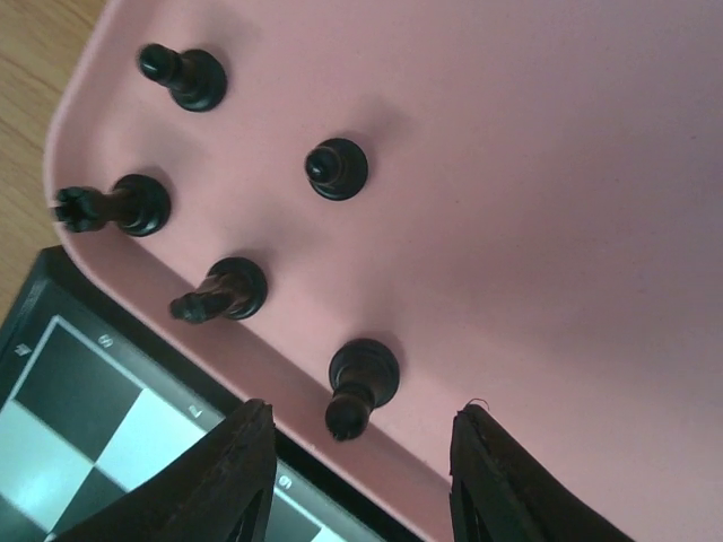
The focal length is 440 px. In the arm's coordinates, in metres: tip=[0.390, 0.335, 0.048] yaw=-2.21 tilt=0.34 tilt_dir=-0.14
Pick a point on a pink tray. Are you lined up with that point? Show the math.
Pink tray: at (542, 169)
Where the gripper would land: (367, 426)
Error right in the image ≈ 0.038 m
Error up in the image ≈ 0.056 m
Image right, in the arm's axes = (cos(yaw), sin(yaw)) = (cos(-2.21), sin(-2.21)) = (-0.597, -0.803)
Image up, in the arm's axes = (-sin(yaw), cos(yaw)) = (0.803, -0.597)
Move = error right × image right + error up × image up = 0.038 × (-0.597, -0.803) + 0.056 × (0.803, -0.597) = (0.022, -0.064) m
Goal = tip + move = (0.390, 0.335) + (0.022, -0.064) = (0.412, 0.271) m
Distance to move = √(0.022² + (-0.064)²) = 0.068 m
Lined up (within 0.02 m)? 0.068 ≥ 0.02, so no
